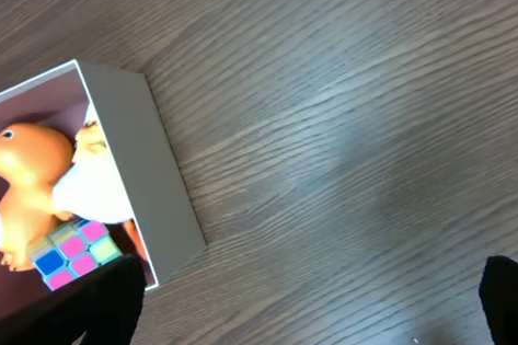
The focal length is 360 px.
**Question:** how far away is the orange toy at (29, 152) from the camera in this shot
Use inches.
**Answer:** Its depth is about 12.9 in.

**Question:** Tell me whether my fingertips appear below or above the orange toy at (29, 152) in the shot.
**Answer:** In the shot, the fingertips are below the orange toy at (29, 152).

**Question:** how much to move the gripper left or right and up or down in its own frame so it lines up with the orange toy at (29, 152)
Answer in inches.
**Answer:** Move the gripper 10.3 in to the left and 2.8 in down.

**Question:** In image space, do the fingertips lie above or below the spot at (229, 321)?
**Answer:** In the 2D image, the fingertips are above the spot at (229, 321).

